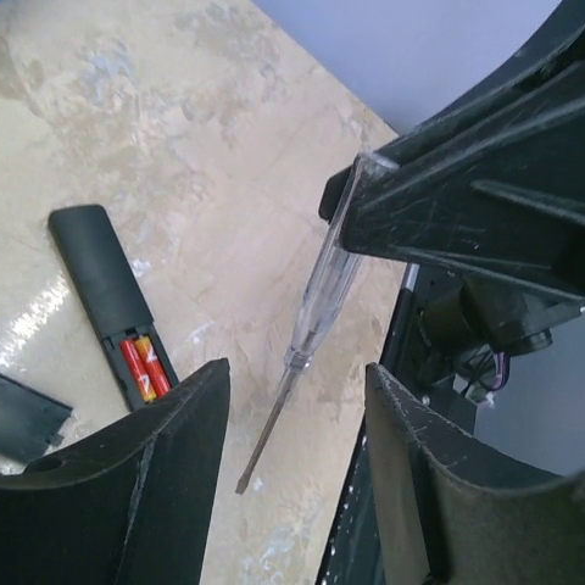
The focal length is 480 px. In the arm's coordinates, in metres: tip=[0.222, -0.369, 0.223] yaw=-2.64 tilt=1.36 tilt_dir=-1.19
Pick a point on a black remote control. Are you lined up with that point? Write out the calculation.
Black remote control: pixel (106, 277)
Spot straight below the gripper: (139, 462)
Gap right in the image: about -0.047 m
Gap up in the image: about 0.115 m
Image right, in the arm's axes = (cos(yaw), sin(yaw)) = (cos(-2.64), sin(-2.64)) = (-0.877, -0.481)
Image up, in the arm's axes = (-sin(yaw), cos(yaw)) = (0.481, -0.877)
Move = gap right * image right + gap up * image up = -0.047 * (-0.877, -0.481) + 0.115 * (0.481, -0.877) = (0.097, -0.078) m
Goal = tip + move = (0.222, -0.369) + (0.097, -0.078) = (0.319, -0.447) m
Distance to move = sqrt(0.097^2 + (-0.078)^2) = 0.124 m
Lined up (within 0.02 m)? 0.124 >= 0.02, so no
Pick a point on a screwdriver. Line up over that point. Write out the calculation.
Screwdriver: pixel (316, 305)
Spot straight below the gripper: (139, 462)
Gap right in the image: about -0.004 m
Gap up in the image: about 0.015 m
Image right, in the arm's axes = (cos(yaw), sin(yaw)) = (cos(-2.64), sin(-2.64)) = (-0.877, -0.481)
Image up, in the arm's axes = (-sin(yaw), cos(yaw)) = (0.481, -0.877)
Move = gap right * image right + gap up * image up = -0.004 * (-0.877, -0.481) + 0.015 * (0.481, -0.877) = (0.011, -0.011) m
Goal = tip + move = (0.222, -0.369) + (0.011, -0.011) = (0.233, -0.380) m
Distance to move = sqrt(0.011^2 + (-0.011)^2) = 0.016 m
Lined up to begin with (within 0.02 m)? 0.016 < 0.02, so yes
